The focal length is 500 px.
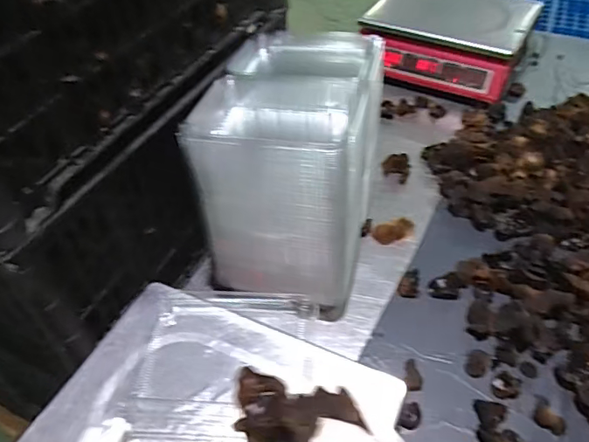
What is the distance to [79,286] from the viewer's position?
53.1cm

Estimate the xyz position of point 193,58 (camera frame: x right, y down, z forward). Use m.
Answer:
(-0.120, -0.192, 0.591)

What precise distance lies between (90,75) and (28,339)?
0.379 m

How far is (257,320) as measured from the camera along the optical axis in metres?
0.506

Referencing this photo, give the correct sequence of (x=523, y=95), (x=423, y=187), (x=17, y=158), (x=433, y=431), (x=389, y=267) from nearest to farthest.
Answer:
(x=17, y=158) → (x=433, y=431) → (x=389, y=267) → (x=423, y=187) → (x=523, y=95)

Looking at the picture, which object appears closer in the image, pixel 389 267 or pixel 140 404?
pixel 140 404

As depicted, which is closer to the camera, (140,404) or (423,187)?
(140,404)

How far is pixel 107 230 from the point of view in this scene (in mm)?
547

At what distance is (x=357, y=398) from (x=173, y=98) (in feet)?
1.234

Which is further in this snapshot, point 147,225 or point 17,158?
point 147,225

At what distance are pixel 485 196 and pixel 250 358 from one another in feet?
1.358

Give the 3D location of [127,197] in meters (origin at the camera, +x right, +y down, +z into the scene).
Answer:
(-0.190, -0.026, 0.564)

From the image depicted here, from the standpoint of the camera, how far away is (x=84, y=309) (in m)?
0.550

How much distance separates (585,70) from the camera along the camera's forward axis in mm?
968

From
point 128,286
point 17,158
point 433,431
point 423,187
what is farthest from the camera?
point 423,187

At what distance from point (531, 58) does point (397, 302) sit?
66.9 centimetres

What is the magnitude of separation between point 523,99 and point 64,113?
778 millimetres

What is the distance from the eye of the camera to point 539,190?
704 mm

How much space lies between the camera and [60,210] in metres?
0.463

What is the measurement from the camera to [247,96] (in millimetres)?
584

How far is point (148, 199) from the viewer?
60.5 centimetres

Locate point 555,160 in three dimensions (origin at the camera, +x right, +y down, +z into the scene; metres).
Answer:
(0.376, -0.087, 0.717)

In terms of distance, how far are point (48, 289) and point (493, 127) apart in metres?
0.708
